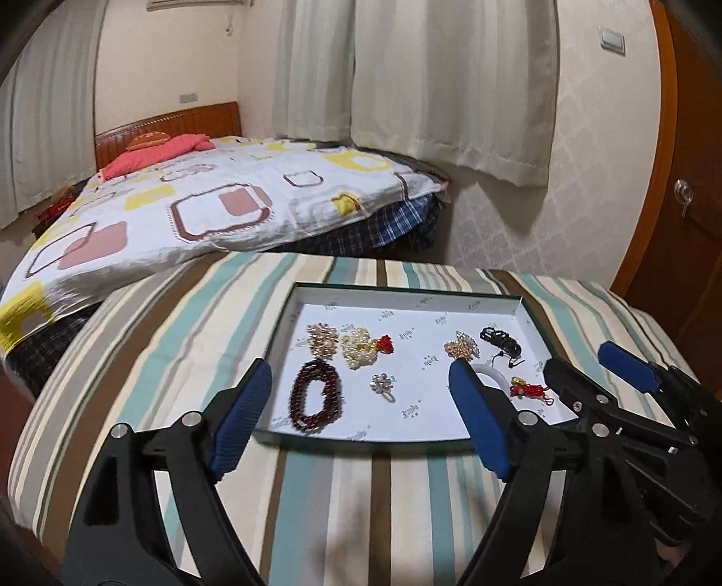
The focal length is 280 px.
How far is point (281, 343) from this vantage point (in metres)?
0.31

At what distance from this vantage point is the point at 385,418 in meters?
0.25

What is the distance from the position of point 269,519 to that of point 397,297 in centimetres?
30.0

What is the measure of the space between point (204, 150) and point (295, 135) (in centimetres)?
80.0

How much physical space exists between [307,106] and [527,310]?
1.36 m

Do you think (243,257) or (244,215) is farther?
(244,215)

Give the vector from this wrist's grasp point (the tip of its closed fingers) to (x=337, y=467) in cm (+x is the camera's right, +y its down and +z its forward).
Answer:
(-2.0, 11.7, 7.4)

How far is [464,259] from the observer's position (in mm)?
1079

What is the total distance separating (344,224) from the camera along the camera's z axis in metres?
0.76

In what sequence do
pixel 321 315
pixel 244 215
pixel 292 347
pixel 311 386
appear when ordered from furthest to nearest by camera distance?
pixel 244 215 → pixel 321 315 → pixel 292 347 → pixel 311 386

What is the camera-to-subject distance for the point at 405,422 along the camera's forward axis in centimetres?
24.4

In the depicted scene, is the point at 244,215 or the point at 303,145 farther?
the point at 303,145

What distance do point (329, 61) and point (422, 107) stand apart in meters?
0.57

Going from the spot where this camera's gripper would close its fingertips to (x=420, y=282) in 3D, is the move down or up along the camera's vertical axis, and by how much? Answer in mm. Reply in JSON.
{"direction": "up", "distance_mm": 48}

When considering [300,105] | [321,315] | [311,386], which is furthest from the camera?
[300,105]

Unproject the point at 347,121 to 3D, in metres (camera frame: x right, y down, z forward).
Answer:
(-0.068, -0.821, 1.162)

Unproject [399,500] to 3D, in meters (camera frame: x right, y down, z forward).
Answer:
(0.031, 0.172, 0.181)

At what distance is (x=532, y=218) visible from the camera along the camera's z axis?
31.38 inches

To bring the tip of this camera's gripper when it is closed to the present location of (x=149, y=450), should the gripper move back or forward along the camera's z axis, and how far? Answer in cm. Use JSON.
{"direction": "back", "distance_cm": 7.6}

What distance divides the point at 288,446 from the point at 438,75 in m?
1.04

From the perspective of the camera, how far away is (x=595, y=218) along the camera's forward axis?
62.3cm

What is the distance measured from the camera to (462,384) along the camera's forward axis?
0.10 metres

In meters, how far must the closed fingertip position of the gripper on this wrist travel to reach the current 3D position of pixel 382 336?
0.20

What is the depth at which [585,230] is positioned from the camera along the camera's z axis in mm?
664

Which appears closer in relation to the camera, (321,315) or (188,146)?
(321,315)

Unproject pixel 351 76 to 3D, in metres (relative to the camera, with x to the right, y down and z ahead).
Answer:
(-0.049, -1.002, 1.016)

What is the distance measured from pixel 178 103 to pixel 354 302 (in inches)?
103.83
